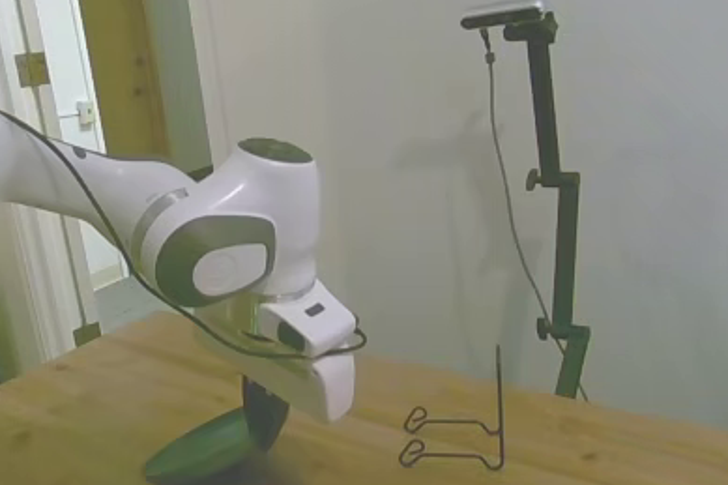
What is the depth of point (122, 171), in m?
0.669
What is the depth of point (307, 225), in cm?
65.5
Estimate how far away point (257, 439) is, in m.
0.797
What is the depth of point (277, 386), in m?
0.729
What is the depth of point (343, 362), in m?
0.682
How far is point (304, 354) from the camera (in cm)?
66.4
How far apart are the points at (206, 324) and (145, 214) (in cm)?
20.4
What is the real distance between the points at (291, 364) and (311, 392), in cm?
3.4
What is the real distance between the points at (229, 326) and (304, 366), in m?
0.104
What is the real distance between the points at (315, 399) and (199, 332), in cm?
16.7
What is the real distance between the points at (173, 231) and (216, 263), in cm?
4.4
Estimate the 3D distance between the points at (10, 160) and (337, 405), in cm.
37.1
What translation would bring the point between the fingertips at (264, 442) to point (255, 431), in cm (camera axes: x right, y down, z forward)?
-1.0, -1.6, -1.3
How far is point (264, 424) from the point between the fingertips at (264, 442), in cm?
4.1
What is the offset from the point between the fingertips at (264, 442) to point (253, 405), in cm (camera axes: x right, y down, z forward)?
-1.2, -4.7, -2.5
